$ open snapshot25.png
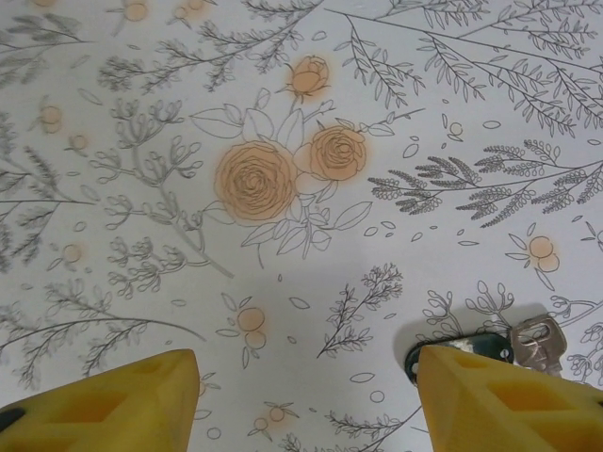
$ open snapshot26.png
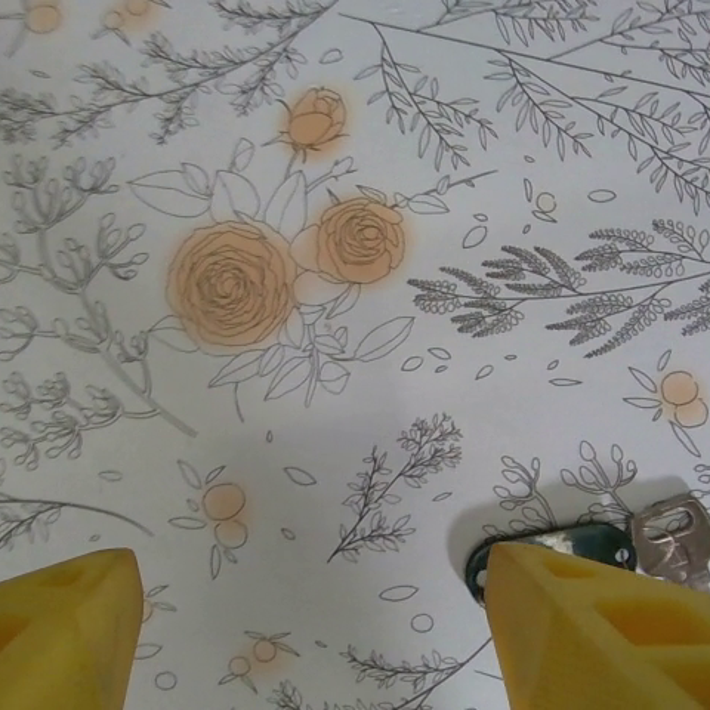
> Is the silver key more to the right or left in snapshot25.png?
right
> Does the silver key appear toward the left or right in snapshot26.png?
right
